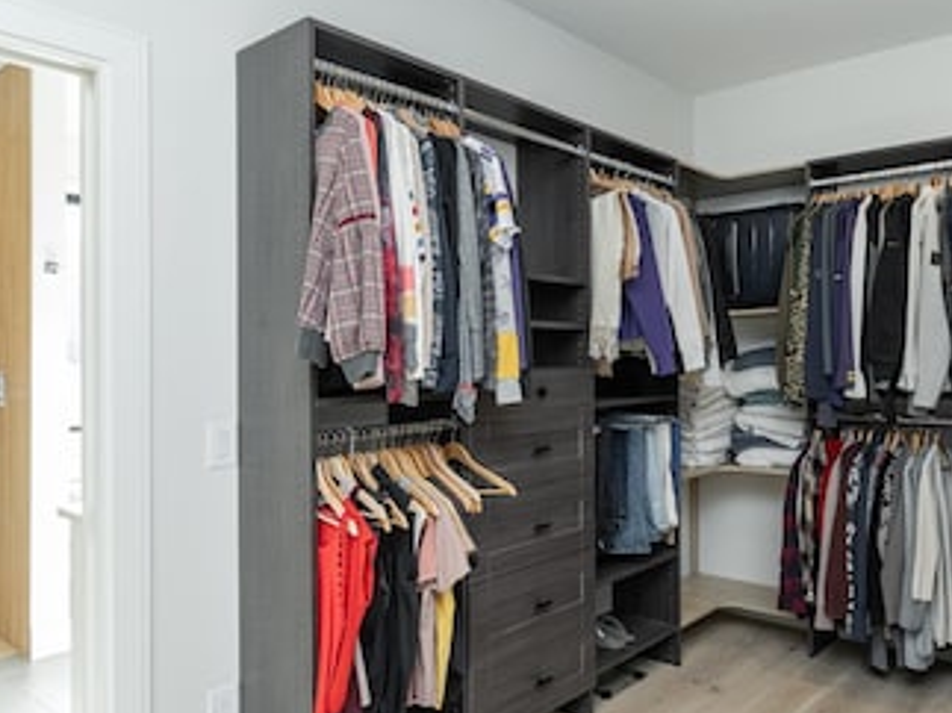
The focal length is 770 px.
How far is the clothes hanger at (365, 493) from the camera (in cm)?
198.9
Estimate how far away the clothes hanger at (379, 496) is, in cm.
204.1
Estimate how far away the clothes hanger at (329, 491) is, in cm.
193.9
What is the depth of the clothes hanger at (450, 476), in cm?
219.3
